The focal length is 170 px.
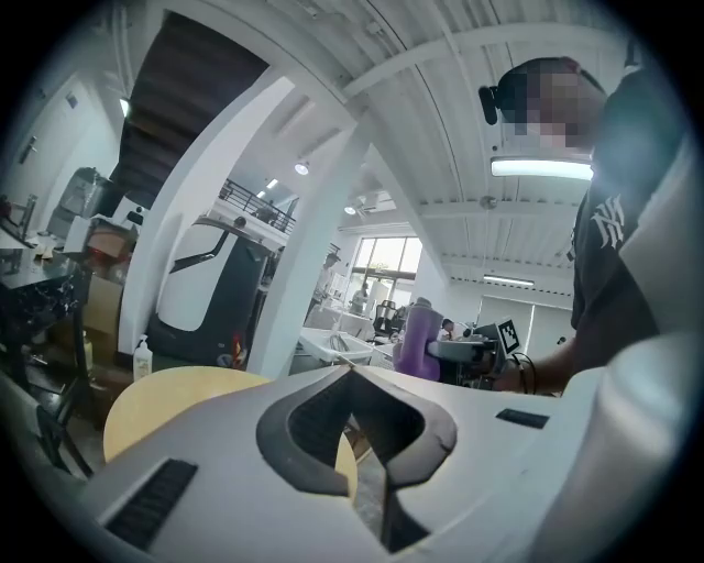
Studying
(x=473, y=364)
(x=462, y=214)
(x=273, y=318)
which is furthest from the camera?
(x=462, y=214)

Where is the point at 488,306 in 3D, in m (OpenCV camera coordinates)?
(4.038, 0.735, 4.080)

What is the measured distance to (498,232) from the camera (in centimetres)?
212.5

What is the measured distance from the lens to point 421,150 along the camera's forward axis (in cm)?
142.7

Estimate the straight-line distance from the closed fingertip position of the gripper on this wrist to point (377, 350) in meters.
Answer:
0.965

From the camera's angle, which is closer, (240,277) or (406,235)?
(240,277)

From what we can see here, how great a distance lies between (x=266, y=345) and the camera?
87.4 cm

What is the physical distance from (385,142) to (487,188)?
1.209 m

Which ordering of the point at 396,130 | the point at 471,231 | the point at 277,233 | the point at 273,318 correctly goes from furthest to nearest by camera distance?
1. the point at 277,233
2. the point at 471,231
3. the point at 396,130
4. the point at 273,318

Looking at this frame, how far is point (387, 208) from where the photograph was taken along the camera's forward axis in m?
5.906

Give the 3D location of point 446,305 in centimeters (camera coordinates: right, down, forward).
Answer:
(286.3, 72.7, 466.8)

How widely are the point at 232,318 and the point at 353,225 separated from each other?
6470 millimetres

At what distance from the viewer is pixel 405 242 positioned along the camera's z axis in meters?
5.869

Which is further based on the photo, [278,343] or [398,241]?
[398,241]

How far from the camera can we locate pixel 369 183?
4.798 meters

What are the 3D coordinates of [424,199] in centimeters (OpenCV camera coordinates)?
(103.6, -119.3, 215.6)

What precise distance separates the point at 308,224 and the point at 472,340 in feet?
3.237

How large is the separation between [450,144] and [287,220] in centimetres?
605.4

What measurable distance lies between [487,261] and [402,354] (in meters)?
4.087

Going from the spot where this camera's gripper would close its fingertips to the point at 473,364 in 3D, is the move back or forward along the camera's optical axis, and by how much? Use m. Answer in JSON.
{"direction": "forward", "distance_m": 0.105}

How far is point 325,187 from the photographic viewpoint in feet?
3.344

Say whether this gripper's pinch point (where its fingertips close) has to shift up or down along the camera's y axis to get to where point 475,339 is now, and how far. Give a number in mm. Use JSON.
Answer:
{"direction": "down", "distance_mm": 50}

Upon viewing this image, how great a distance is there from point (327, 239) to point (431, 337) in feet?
3.164

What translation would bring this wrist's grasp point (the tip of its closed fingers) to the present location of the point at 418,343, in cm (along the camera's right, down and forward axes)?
(8.6, 3.5, 10.9)

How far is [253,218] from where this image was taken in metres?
4.984

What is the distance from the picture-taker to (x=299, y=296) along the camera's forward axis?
974 millimetres
